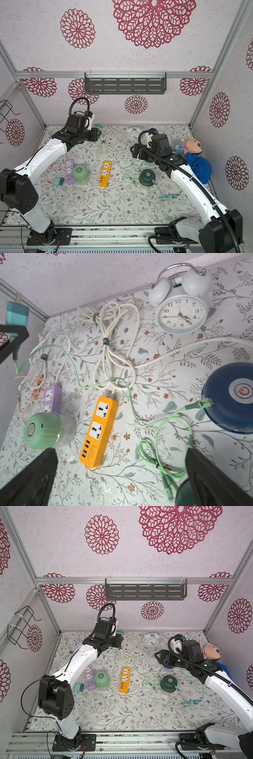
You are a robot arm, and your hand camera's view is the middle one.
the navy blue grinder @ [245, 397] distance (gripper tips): 17 cm
